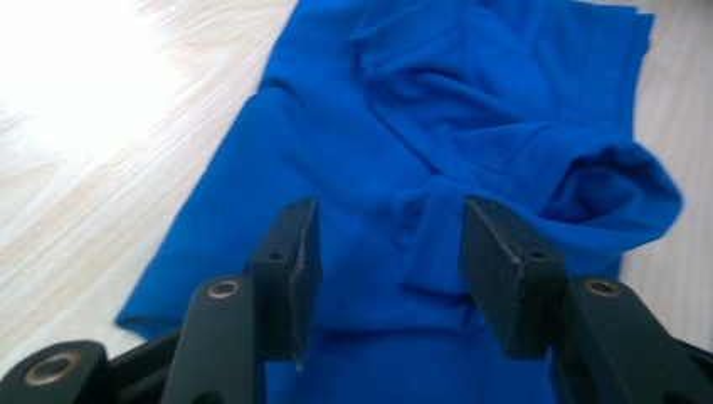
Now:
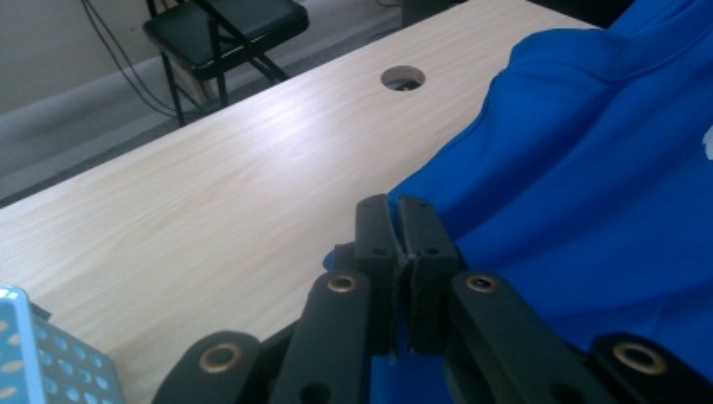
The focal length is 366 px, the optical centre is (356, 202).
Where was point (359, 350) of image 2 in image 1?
on the gripper
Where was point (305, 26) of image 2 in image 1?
out of view
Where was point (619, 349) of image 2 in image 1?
on the gripper
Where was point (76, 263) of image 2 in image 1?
out of view
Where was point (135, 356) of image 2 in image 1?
out of view
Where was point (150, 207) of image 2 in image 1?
out of view
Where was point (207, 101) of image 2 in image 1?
out of view
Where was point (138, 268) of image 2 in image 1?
out of view
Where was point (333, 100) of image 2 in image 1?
out of view
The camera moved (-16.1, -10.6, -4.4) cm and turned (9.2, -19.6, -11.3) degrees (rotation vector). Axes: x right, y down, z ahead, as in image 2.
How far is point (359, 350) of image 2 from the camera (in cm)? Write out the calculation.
Match in image 1: it moves with the camera, so can't triangulate
Depth by eye ≈ 5.6 cm
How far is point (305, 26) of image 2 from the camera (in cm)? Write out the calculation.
Match in image 1: out of view, so can't triangulate
Depth by eye ≈ 103.6 cm
